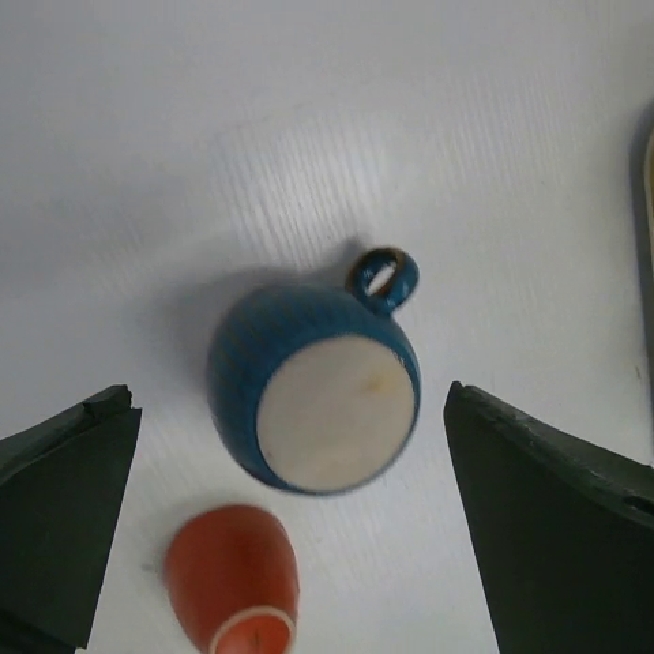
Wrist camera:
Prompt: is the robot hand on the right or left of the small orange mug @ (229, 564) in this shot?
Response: right

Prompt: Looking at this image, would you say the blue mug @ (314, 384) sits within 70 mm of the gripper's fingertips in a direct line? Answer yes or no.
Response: yes

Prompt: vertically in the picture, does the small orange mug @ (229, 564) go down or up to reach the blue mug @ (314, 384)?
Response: up

